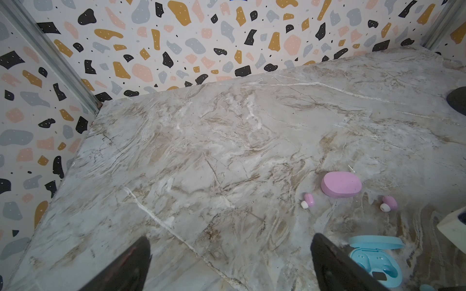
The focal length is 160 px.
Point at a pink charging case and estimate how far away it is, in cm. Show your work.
Pixel: (340, 185)
Edges: (341, 171), (341, 197)
Size in the image = 197 - 171 = 26 px
Actual size ≈ 4.3 cm
Distance from the camera = focal length × actual size / size in the image = 160 × 4.3 / 26 = 26.5 cm
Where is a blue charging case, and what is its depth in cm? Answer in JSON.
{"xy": [368, 255], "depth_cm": 22.2}
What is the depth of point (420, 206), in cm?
26.8
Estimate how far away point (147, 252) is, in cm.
9.1
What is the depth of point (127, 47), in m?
0.474
